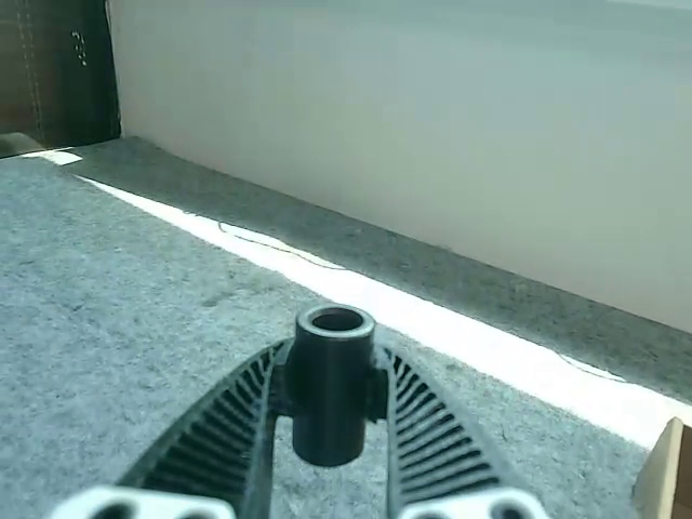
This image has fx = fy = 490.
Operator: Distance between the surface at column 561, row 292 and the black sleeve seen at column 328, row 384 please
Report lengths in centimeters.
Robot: 41
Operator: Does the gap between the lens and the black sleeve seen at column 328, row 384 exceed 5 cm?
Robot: yes
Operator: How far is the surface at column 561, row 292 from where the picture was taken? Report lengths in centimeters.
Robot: 46
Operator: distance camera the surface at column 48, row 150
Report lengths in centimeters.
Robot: 67
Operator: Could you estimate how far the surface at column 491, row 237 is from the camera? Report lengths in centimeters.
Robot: 49
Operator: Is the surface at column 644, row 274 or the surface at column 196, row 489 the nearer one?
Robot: surface at column 196, row 489
